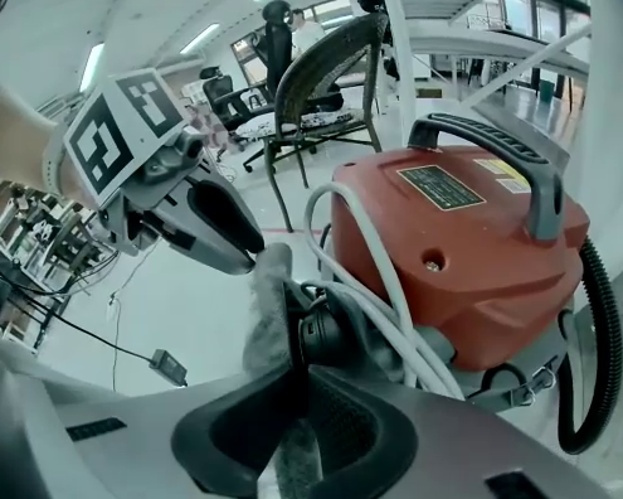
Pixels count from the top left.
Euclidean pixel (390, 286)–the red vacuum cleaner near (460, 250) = 4.3 cm
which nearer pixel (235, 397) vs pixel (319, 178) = pixel (235, 397)
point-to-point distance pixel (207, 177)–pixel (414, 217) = 19.3 cm
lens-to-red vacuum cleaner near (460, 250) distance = 8.4 cm
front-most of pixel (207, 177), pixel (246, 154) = pixel (207, 177)
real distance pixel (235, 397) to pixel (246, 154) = 207.4 cm
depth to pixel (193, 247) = 15.5 cm
